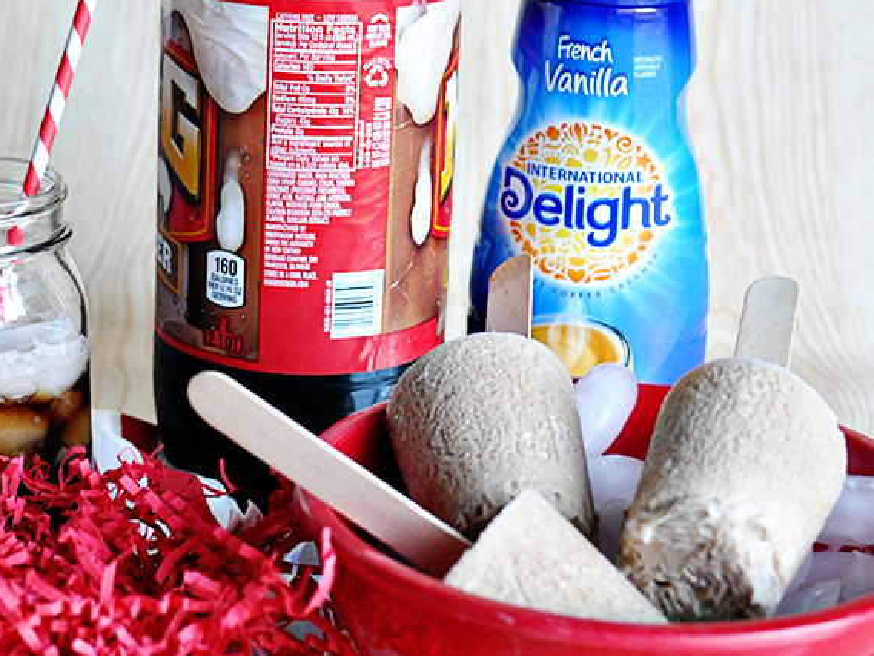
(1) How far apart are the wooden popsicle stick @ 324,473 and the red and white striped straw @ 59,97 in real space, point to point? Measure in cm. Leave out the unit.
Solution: 20
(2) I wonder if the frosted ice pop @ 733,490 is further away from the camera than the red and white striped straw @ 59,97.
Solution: No
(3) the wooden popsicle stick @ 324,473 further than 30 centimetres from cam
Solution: Yes
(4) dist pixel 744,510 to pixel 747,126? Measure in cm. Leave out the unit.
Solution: 49
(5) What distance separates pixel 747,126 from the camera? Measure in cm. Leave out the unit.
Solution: 112
